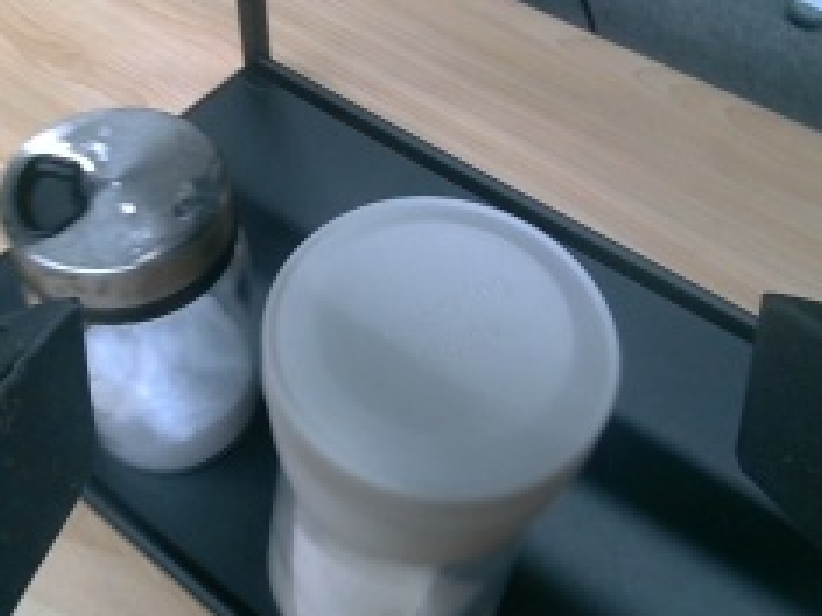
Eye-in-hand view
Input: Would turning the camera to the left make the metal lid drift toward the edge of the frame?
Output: no
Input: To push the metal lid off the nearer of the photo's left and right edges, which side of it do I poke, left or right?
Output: right
